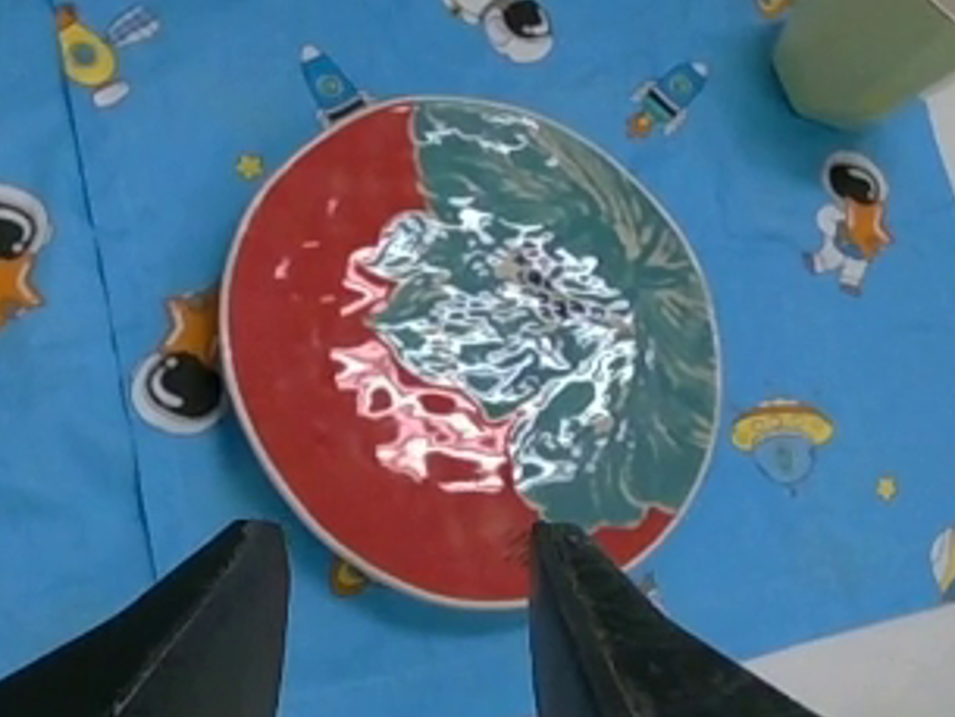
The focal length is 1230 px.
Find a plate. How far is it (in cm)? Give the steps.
Location: (471, 352)
Endpoints: (284, 165), (659, 540)
Apparent size = √((659 - 284)² + (540 - 165)²) = 530 px
Real size ≈ 21.5 cm
Depth = focal length × real size / apparent size = 1230 × 21.5 / 530 = 49.9 cm
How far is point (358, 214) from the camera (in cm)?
50.2
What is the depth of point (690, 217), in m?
0.577
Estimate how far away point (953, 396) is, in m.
0.604
